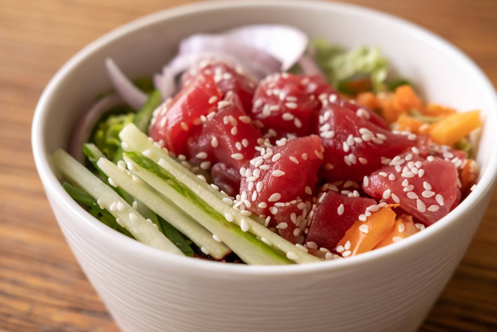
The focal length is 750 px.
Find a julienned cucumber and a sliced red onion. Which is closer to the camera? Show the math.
Julienned cucumber: pixel (242, 218), depth ≈ 20.4 cm
Sliced red onion: pixel (231, 50), depth ≈ 28.5 cm
Comparison: 20.4 < 28.5
Closer to the camera: julienned cucumber
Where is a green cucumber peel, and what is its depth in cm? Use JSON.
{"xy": [205, 213], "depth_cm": 20.5}
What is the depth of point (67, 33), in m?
0.37
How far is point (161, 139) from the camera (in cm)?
23.1
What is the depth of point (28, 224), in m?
0.27
